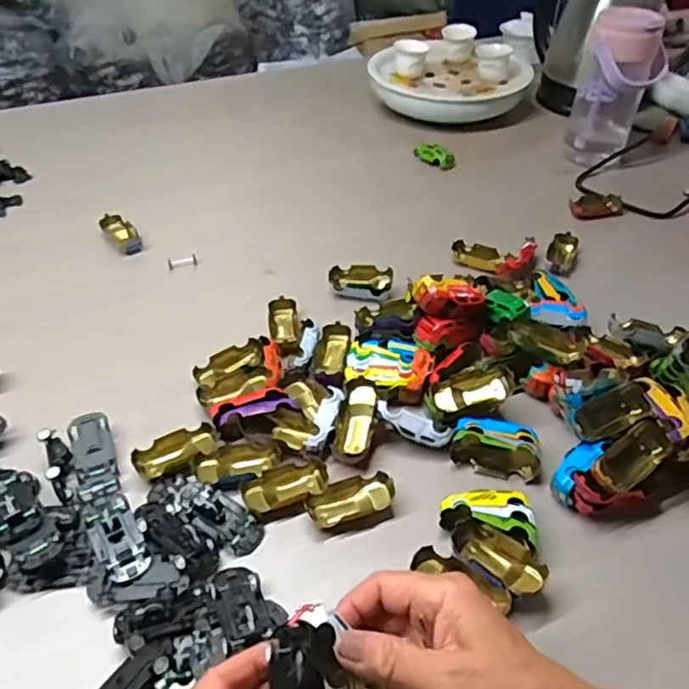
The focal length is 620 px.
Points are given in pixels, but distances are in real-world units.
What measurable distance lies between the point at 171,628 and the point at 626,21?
783 millimetres

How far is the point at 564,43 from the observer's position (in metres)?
0.94

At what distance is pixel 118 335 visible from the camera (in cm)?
61.4

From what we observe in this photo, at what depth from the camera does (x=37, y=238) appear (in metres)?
0.71

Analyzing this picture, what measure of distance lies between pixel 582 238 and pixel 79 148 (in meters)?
0.67

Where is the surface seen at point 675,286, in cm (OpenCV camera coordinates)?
(36.5, -6.4, 68.0)

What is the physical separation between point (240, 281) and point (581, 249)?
0.38m

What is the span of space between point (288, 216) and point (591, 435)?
1.443 ft

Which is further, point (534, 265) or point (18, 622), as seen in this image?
point (534, 265)

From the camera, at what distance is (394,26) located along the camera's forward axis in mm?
1978

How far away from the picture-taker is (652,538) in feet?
1.44

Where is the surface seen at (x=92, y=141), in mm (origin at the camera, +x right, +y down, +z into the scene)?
(-351, -284, 860)

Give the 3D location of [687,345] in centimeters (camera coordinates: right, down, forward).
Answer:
(28.4, 0.1, 51.0)

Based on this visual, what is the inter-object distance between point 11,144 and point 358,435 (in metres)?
0.69

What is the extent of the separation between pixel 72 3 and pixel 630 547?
2189 mm

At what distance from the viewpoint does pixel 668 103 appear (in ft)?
3.08

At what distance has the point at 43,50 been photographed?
1.95 metres

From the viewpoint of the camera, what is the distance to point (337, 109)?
3.057 ft

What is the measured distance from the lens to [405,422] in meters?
0.47

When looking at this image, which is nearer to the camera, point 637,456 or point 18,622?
point 18,622

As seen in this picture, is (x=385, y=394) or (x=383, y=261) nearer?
(x=385, y=394)

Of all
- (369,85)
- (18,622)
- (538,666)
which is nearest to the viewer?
(538,666)

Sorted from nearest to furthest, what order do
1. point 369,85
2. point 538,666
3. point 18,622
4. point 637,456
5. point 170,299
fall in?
1. point 538,666
2. point 18,622
3. point 637,456
4. point 170,299
5. point 369,85
